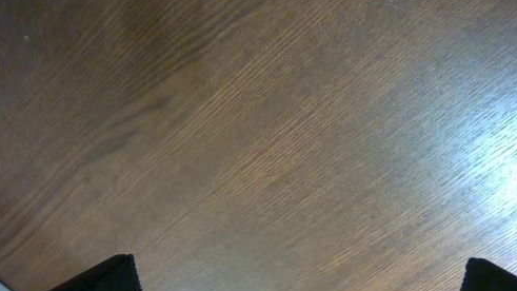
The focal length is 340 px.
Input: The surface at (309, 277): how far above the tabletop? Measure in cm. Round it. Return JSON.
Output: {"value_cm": 0}
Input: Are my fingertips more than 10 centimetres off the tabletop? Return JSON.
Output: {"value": true}
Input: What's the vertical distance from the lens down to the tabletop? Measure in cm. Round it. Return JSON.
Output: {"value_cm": 24}
